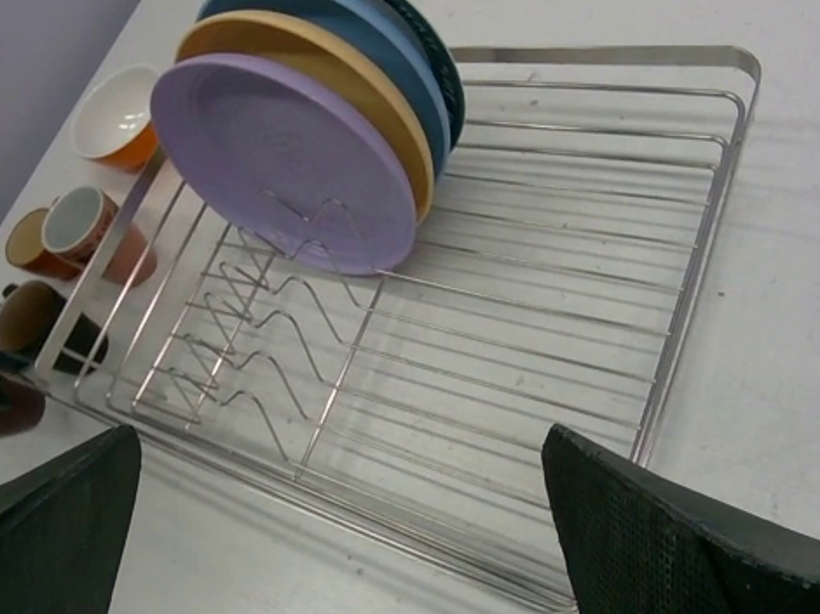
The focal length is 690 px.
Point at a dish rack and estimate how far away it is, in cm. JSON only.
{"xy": [388, 403], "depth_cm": 47.8}
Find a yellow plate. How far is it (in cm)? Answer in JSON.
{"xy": [290, 40], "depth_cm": 38.4}
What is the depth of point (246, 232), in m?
0.548
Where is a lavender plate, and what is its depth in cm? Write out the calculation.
Position in the image: (271, 149)
Opposite edges: (157, 83), (413, 235)
Apparent span = √((413 - 157)² + (235 - 83)²) = 298 px
Real span ≈ 18.8 cm
Depth = focal length · real span / apparent span = 690 · 18.8 / 298 = 43.5 cm
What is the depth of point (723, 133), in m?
0.456
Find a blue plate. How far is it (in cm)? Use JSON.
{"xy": [334, 6], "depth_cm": 38.1}
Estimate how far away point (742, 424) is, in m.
0.380
